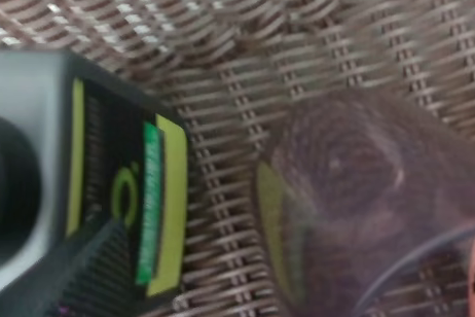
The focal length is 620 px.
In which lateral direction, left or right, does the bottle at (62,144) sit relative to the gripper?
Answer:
Left
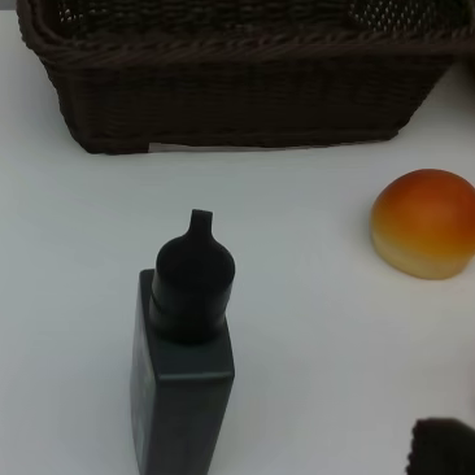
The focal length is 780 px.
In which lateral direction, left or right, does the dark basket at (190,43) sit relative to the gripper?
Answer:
Right
